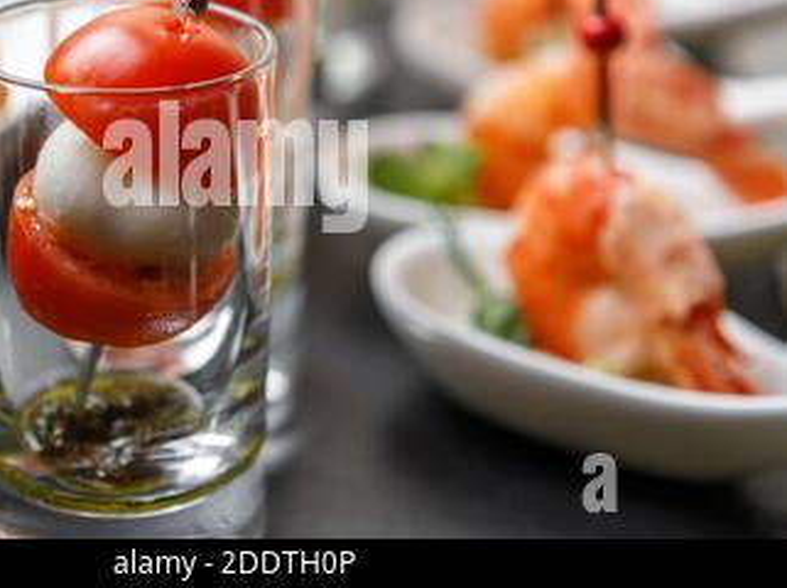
### What gripper opening do I need for the cooked shrimp @ x=621, y=280? Roughly is fine.
30 millimeters.

### When you look at this photo, can you tell me which of the two, the cherry tomato @ x=104, y=285 or the cooked shrimp @ x=621, y=280, is positioned farther away from the camera that took it?
The cooked shrimp.

### Give the true size of the cherry tomato @ x=104, y=285 along its longest axis. Roughly is fine.
28 millimeters.

### Report the longest visible dimension of the mozzarella ball. Roughly is fine.
27 millimeters.

